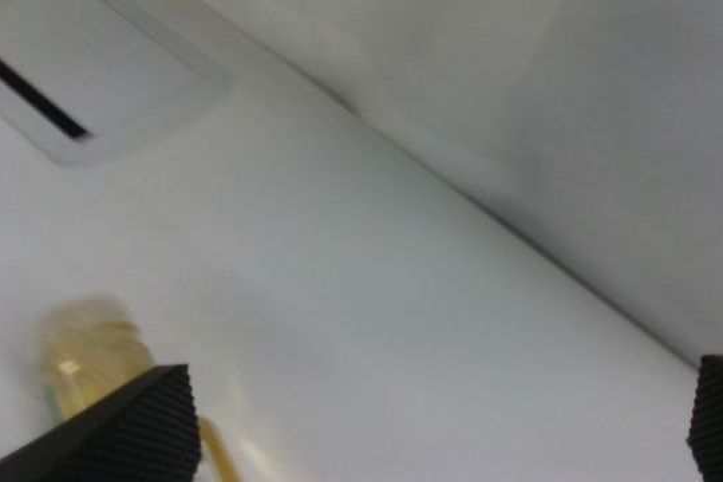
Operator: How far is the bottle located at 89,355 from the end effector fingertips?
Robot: 0.234 m.
